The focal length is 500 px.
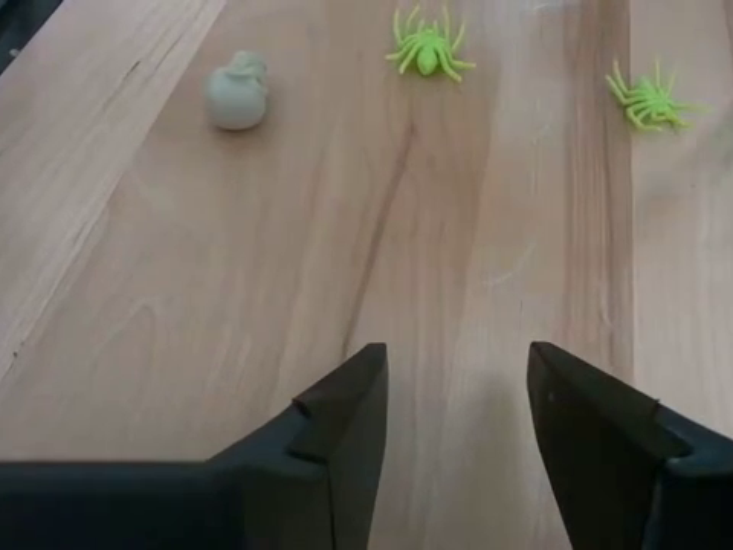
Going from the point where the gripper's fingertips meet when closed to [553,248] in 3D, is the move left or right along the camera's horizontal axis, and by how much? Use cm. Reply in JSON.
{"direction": "right", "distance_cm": 3.5}

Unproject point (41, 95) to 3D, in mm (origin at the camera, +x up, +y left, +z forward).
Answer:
(50, 90, 145)

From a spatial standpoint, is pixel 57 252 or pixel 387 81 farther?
pixel 387 81

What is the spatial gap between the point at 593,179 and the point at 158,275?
12.8cm

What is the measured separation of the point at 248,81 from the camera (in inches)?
5.52

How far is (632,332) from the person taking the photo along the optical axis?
0.132 metres

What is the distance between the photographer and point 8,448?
106 mm

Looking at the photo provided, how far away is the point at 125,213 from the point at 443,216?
8.4 cm

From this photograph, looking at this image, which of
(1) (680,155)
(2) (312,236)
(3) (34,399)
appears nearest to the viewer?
(3) (34,399)

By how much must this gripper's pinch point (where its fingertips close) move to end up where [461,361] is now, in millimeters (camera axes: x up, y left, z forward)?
(-2, -5, 16)

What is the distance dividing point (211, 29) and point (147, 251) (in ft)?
0.264

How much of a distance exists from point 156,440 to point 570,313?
0.106 m

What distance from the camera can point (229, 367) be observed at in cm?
11.9

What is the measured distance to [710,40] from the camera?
0.613ft

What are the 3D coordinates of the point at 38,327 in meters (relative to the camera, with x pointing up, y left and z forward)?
(-0.012, 0.074, 0.117)

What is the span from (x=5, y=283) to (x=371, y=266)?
86mm

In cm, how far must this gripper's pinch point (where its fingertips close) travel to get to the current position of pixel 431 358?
1.6

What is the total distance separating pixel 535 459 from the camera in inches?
4.51

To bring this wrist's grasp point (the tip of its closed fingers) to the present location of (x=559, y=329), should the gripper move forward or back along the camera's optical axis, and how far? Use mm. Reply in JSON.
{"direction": "forward", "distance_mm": 22}

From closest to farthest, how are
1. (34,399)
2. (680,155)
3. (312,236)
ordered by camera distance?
(34,399) → (312,236) → (680,155)

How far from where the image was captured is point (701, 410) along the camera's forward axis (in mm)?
124

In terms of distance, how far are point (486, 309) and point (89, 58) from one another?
13.7cm

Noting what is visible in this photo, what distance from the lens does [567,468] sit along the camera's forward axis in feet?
0.270

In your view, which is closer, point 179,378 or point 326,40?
point 179,378

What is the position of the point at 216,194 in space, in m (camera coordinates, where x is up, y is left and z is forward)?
(0.021, 0.040, 0.136)

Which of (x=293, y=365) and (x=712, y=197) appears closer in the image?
(x=293, y=365)

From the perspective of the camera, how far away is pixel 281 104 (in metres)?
0.152
